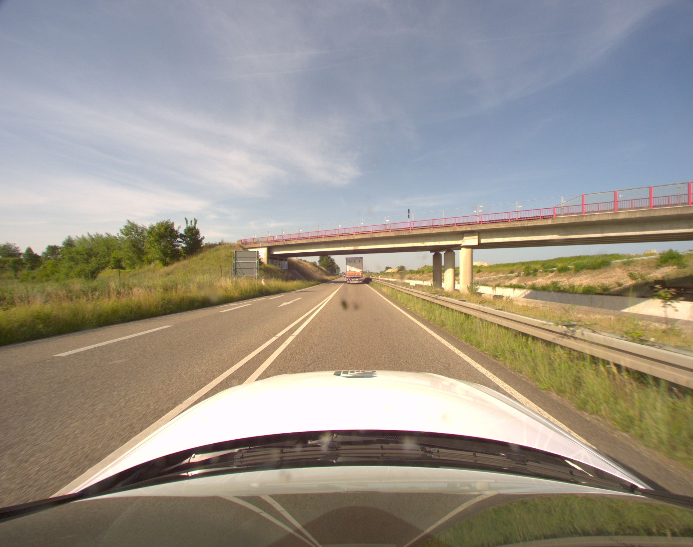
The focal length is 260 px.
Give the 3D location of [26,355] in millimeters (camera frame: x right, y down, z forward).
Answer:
(-6580, 1678, 5247)

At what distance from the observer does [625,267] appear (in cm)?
4633

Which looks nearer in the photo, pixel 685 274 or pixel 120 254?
pixel 685 274

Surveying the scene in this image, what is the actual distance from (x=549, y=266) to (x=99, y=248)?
109 metres

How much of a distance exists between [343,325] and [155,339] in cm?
481

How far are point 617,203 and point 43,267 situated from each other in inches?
4490

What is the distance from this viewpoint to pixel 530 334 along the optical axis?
451cm

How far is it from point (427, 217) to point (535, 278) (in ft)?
163

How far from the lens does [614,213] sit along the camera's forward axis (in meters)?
21.4

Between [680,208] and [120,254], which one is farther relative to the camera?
[120,254]

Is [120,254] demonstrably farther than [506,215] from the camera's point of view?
Yes

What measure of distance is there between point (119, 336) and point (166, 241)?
133ft

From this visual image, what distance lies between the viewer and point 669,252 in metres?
42.2

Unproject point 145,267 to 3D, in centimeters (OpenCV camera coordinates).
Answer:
(-3602, -82, 4532)

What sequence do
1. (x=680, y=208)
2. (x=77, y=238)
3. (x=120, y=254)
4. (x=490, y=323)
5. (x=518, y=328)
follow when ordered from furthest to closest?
1. (x=77, y=238)
2. (x=120, y=254)
3. (x=680, y=208)
4. (x=490, y=323)
5. (x=518, y=328)

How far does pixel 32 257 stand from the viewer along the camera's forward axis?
75433 millimetres

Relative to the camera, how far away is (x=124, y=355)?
5.06 m

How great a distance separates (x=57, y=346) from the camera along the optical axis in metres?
5.96

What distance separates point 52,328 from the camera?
7.26 metres

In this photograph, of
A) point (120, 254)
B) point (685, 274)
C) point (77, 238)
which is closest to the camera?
point (685, 274)

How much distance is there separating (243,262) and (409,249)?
22725 millimetres

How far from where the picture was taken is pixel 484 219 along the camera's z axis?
26.4m

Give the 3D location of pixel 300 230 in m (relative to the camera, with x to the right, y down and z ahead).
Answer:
(-7.76, -6.28, 39.29)
